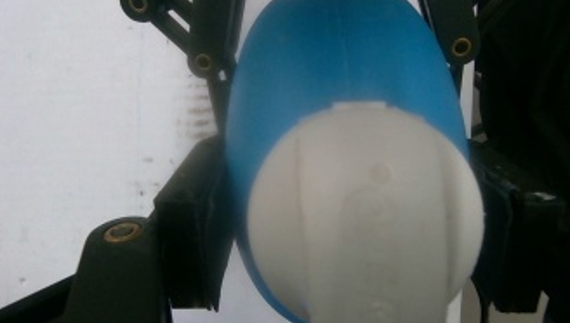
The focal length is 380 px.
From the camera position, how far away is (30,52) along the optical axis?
0.370m

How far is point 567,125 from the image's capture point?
403 mm

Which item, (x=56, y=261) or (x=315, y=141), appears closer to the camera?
(x=315, y=141)

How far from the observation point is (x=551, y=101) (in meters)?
0.411

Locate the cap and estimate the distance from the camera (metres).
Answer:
(367, 217), 0.051 metres

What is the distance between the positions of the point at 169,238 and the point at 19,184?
0.384m

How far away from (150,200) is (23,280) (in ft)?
0.501

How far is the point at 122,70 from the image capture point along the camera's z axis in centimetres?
35.8

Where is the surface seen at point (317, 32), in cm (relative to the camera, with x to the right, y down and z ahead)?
(0.6, -2.3, 6.7)

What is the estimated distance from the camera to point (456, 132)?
79 millimetres

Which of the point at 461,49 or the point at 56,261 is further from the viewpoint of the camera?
the point at 56,261

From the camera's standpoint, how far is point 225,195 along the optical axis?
3.34 inches

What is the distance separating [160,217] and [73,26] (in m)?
0.369

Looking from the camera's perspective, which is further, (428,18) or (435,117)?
(428,18)

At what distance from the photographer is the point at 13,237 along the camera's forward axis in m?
0.379

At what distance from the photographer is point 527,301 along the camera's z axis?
7.5cm

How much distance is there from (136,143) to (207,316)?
0.174 meters

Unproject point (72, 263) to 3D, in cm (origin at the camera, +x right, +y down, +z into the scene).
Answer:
(-20.3, 9.7, 37.1)
